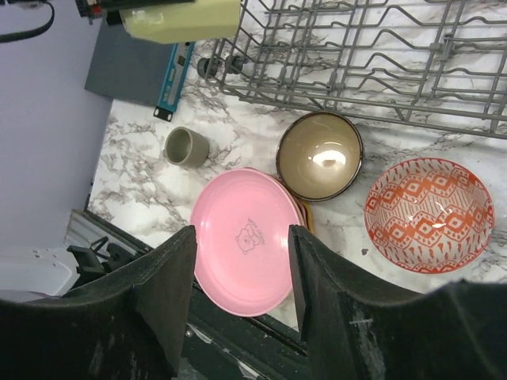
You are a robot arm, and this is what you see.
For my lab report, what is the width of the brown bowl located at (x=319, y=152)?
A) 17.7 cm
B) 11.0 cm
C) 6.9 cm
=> B
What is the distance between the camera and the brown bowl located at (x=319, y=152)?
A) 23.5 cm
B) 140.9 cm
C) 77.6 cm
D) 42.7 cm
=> D
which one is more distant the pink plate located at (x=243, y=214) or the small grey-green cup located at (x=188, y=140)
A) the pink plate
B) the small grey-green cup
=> B
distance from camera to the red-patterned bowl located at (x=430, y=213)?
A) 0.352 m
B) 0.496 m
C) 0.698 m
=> A
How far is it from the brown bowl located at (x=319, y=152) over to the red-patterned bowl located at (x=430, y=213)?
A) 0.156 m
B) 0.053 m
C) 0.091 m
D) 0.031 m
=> A
